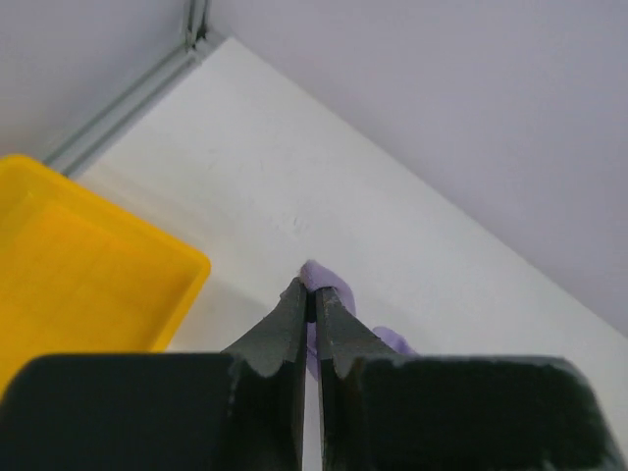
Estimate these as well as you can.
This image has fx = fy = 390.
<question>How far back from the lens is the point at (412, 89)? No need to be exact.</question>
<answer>0.57 m.</answer>
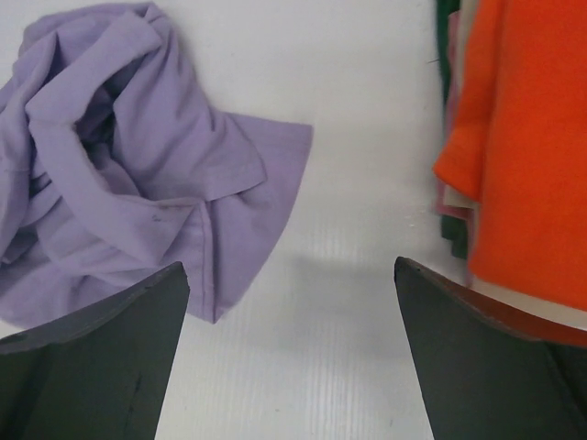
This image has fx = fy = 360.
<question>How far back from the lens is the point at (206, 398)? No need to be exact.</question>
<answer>0.27 m.</answer>
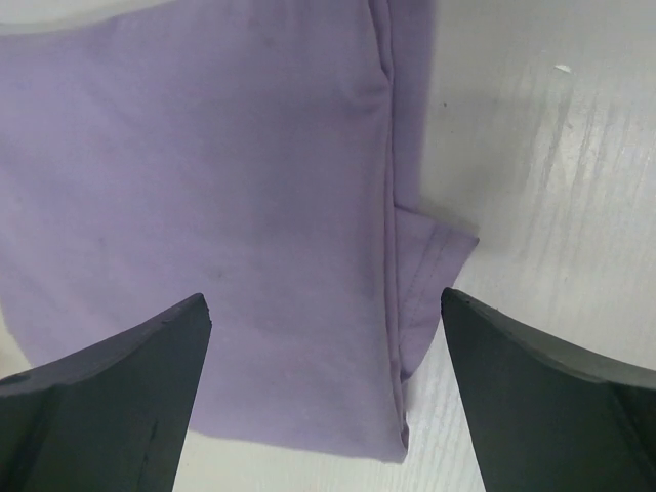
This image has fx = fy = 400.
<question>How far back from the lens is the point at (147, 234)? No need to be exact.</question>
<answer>0.23 m.</answer>
